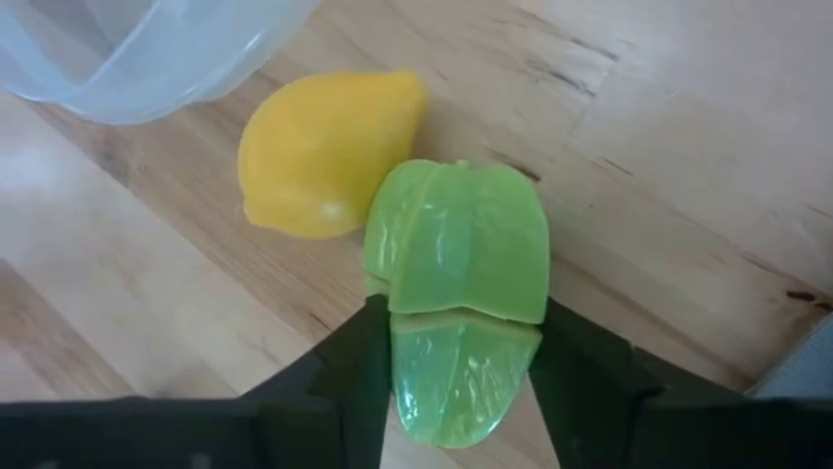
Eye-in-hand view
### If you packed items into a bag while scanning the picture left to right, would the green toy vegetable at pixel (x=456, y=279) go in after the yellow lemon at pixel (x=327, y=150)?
yes

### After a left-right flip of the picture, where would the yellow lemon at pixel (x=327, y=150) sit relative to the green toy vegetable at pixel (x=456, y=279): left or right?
right

